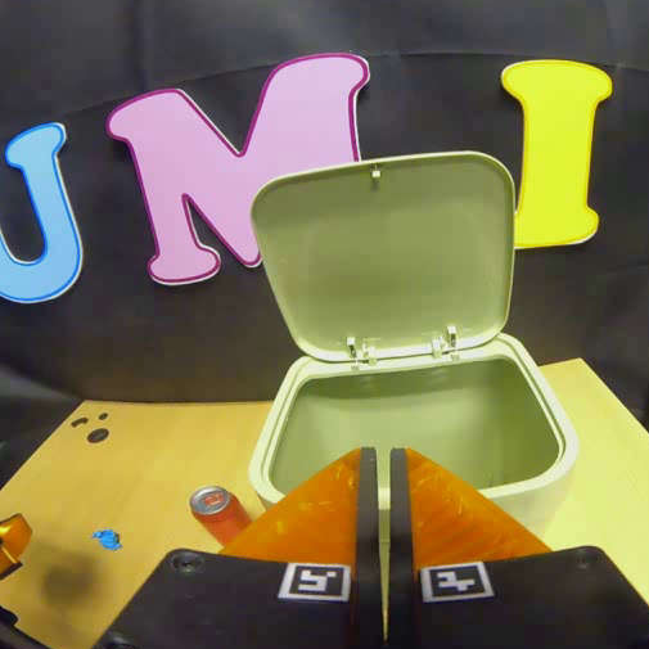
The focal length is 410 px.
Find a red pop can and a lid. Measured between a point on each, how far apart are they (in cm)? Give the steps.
Red pop can: at (217, 510), depth ≈ 37.1 cm
Lid: at (383, 230), depth ≈ 31.9 cm
Offset across the image ≈ 38.9 cm
Depth offset = 37.1 - 31.9 = 5.2 cm
Straight-line distance = √(offset across the image² + depth offset²) = √(38.9² + 5.2²) = 39.2 cm
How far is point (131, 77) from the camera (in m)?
0.411
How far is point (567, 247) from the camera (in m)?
0.572
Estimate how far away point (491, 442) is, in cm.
39.9
